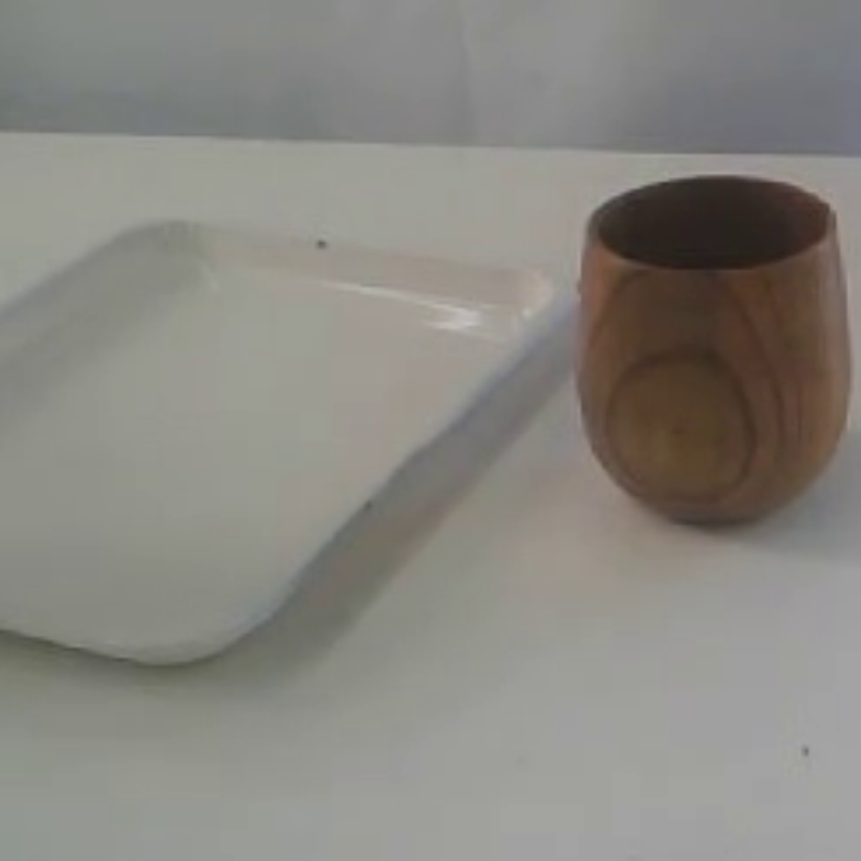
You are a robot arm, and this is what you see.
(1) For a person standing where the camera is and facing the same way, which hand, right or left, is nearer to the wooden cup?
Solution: right
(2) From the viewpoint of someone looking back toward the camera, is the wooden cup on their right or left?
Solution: left
